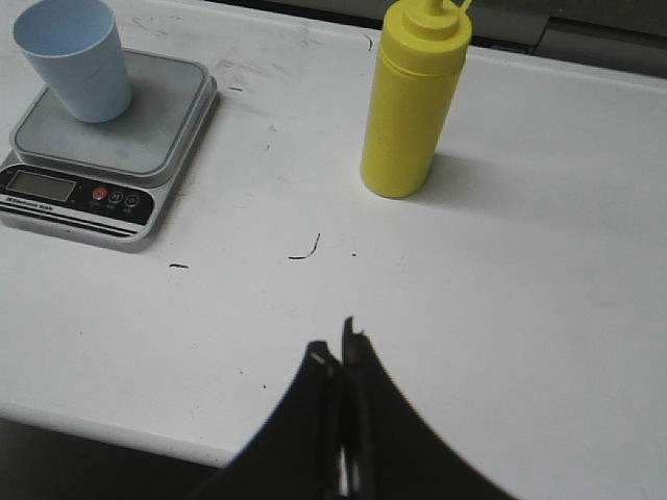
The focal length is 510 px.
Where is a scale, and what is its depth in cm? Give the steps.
Location: (89, 182)
Endpoints: (26, 112), (179, 176)
Span in pixels = √((179 - 26)² + (176 - 112)²) = 166 px
Actual span ≈ 14.8 cm
Distance from the camera = focal length · actual span / span in pixels = 510 · 14.8 / 166 = 45.5 cm
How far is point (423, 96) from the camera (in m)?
0.360
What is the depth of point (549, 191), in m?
0.488
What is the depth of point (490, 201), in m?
0.478
